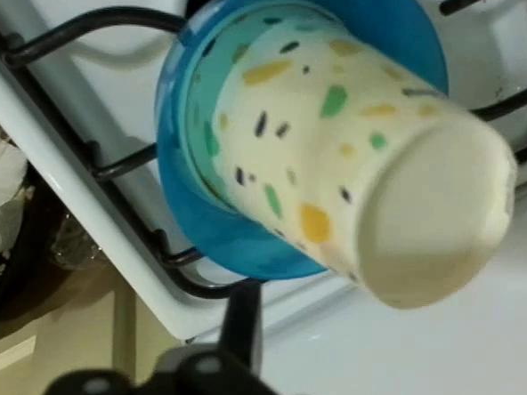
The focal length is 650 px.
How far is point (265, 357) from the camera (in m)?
0.370
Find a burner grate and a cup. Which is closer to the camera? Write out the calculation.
Burner grate: at (20, 53), depth ≈ 24.6 cm
Cup: at (332, 147), depth ≈ 17.8 cm
Compare the depths: 17.8 < 24.6
Answer: cup
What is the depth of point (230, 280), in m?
0.374
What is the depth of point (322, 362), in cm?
35.7
